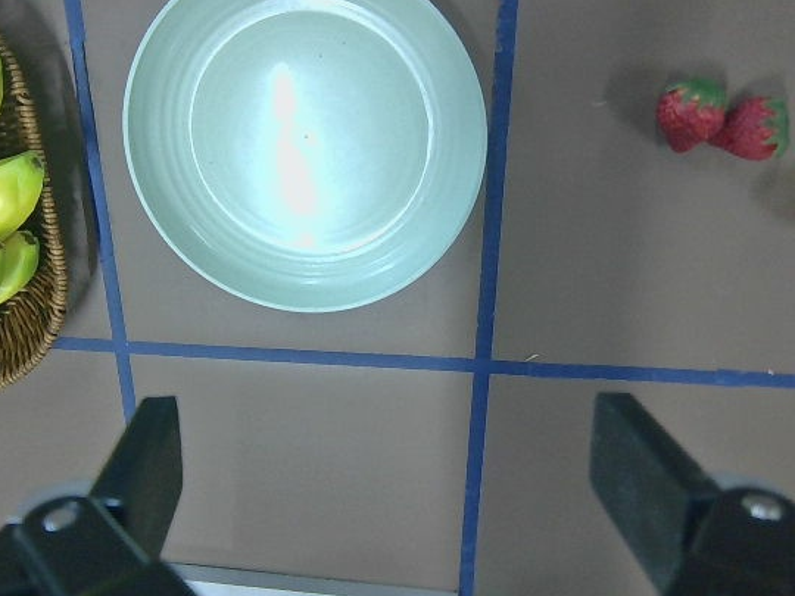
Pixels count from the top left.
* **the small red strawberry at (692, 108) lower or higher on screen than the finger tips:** higher
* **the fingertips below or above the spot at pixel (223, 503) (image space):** above
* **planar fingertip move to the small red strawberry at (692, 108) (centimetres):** right by 16, up by 7
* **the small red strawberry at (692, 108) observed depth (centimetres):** 33
